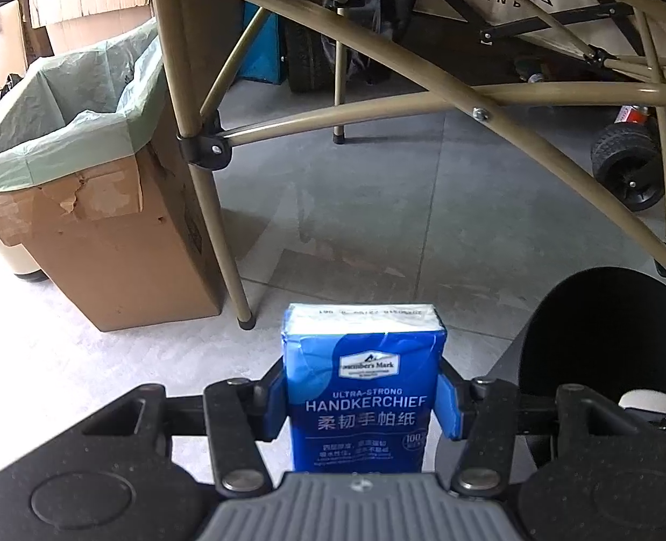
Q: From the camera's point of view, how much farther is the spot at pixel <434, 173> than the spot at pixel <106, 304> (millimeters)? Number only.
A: 245
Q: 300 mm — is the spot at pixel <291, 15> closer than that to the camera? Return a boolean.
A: true
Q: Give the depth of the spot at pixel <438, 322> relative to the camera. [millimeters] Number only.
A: 127
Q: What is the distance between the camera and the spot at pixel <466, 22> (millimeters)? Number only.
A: 599
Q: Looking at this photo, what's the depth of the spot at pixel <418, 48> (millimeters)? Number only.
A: 1061
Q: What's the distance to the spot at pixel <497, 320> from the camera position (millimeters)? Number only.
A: 558
